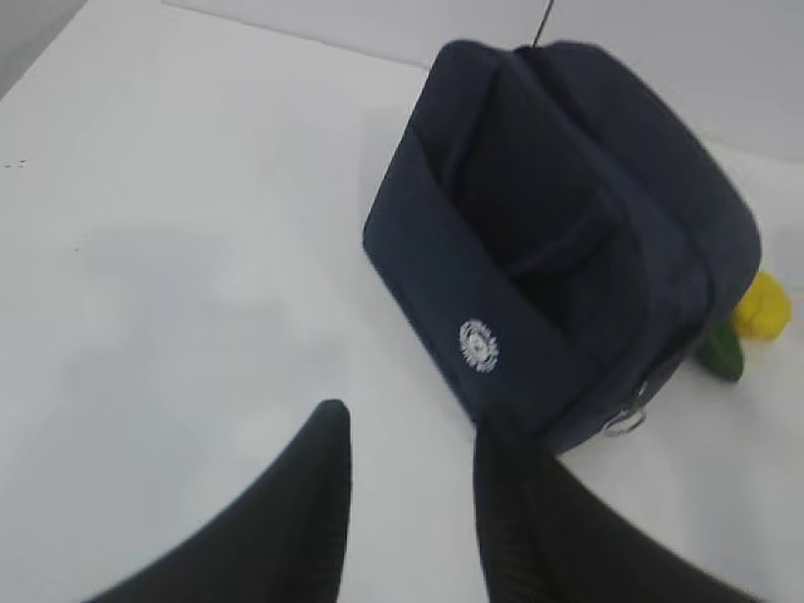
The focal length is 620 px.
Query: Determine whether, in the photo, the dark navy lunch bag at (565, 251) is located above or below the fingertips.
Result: Above.
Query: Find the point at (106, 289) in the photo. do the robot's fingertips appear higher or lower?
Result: Lower.
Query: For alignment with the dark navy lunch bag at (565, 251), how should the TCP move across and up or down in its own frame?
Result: 7.8 centimetres right; 2.2 centimetres down.
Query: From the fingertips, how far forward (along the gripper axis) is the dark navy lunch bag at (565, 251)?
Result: 19.6 centimetres forward.
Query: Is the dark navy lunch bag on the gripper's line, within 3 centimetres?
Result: No.
